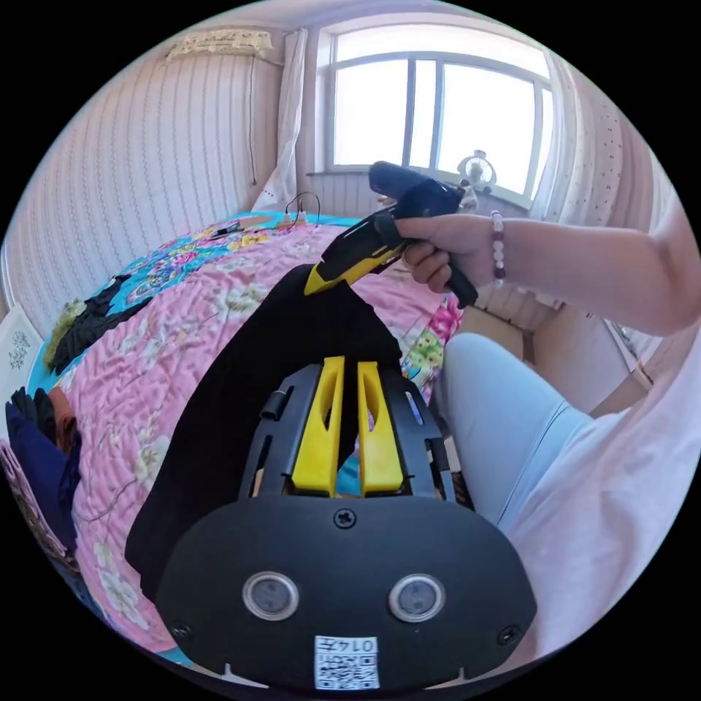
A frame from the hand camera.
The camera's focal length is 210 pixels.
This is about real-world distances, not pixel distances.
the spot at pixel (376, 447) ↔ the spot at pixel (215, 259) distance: 102.3 cm.
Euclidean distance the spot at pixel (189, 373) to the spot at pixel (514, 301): 200.8 cm.
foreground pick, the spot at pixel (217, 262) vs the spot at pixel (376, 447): The spot at pixel (376, 447).
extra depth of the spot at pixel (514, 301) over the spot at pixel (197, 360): 99.2 cm.
